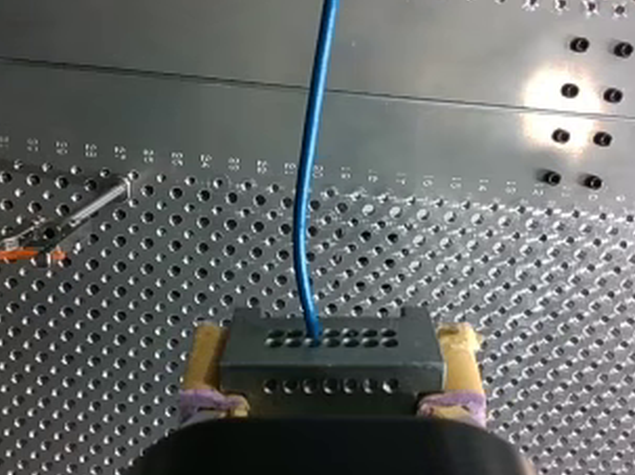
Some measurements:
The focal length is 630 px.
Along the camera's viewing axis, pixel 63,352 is 49.7 cm out.
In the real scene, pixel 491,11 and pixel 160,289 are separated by 30.8 cm, point to point.
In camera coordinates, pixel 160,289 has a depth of 48.2 cm.
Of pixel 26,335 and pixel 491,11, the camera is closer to pixel 491,11.
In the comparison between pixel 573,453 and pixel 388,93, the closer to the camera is pixel 388,93.
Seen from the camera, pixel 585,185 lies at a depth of 45.7 cm.
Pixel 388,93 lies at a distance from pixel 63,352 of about 31.9 cm.
